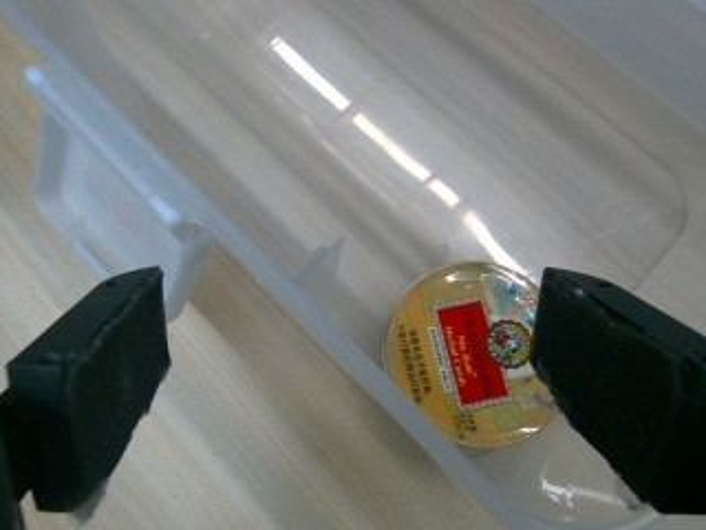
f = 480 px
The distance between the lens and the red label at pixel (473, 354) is 7.2 in.
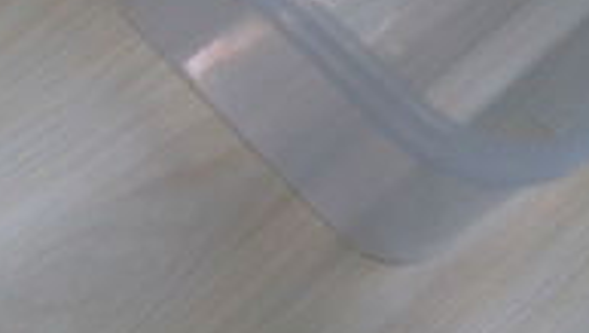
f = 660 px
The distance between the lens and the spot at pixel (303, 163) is 9.4 in.
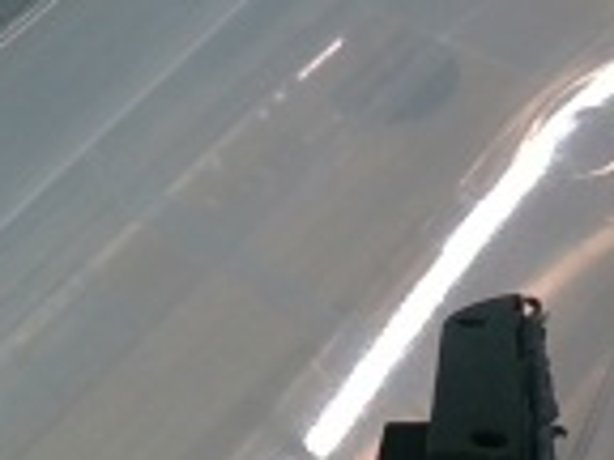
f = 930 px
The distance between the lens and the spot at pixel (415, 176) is 11.7 in.
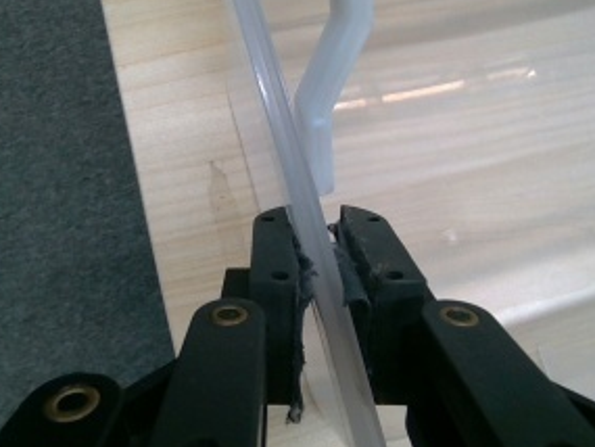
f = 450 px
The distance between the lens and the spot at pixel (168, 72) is 7.5 in.
